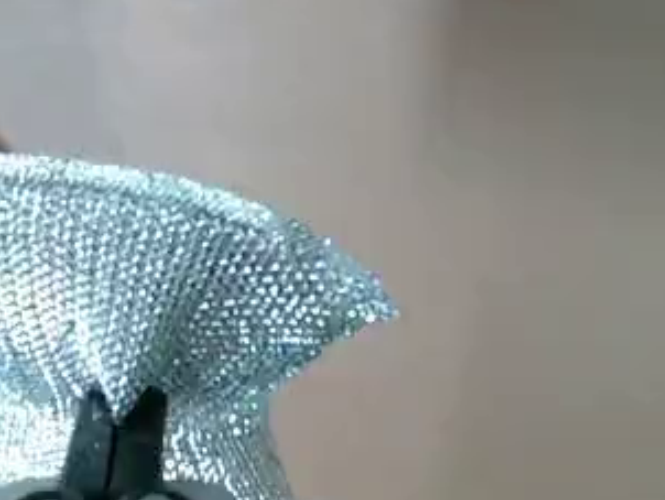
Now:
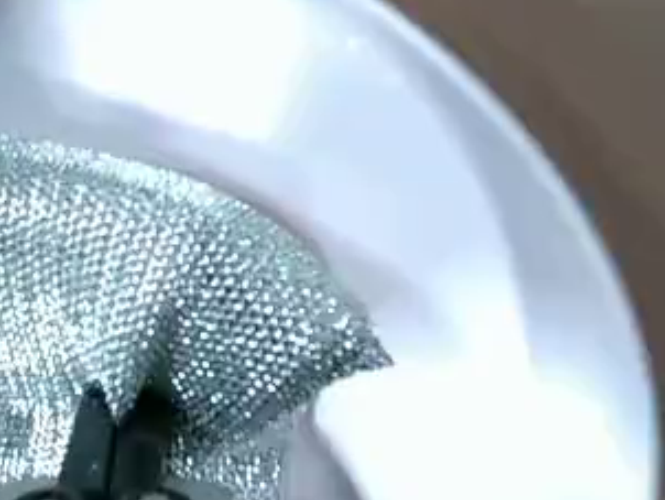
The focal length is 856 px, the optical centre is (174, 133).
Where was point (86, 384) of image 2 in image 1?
moved
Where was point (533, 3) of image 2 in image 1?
out of view
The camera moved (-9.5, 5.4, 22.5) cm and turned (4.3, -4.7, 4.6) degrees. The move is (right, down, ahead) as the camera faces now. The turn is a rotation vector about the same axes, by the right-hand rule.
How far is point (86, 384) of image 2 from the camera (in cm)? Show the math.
Match in image 1: it moved, so can't triangulate
Depth ≈ 14.8 cm
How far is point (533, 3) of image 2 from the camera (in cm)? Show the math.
Match in image 1: out of view, so can't triangulate
Depth ≈ 12.1 cm
